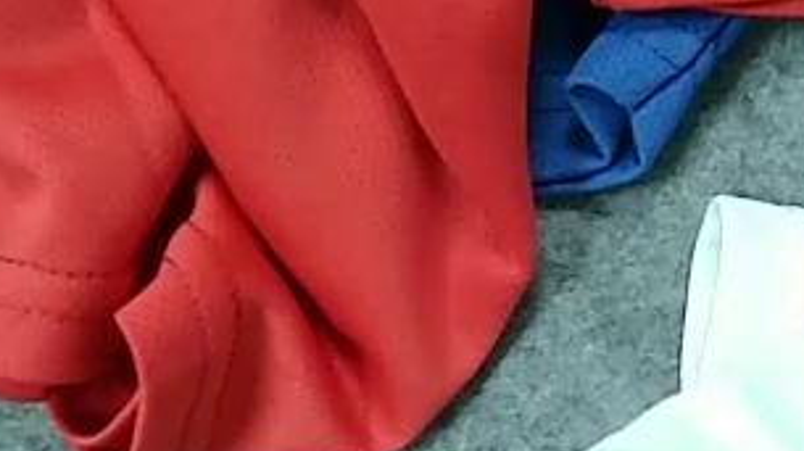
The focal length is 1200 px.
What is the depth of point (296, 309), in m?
0.181
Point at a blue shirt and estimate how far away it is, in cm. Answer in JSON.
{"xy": [615, 101], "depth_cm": 17.8}
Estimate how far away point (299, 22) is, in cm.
16.3
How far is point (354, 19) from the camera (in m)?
0.164
